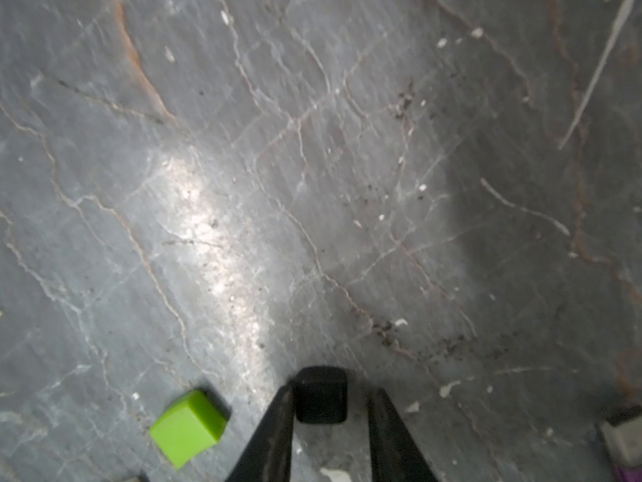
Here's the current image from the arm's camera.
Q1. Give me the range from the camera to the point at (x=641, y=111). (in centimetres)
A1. Approx. 7.4 centimeters.

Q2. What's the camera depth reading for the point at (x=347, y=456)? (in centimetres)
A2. Approx. 10.0 centimeters.

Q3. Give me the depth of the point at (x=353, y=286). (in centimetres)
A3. Approx. 8.9 centimeters.

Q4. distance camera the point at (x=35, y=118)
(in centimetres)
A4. Approx. 8.8 centimeters.

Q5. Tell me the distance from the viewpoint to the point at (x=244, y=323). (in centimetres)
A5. Approx. 9.4 centimeters.

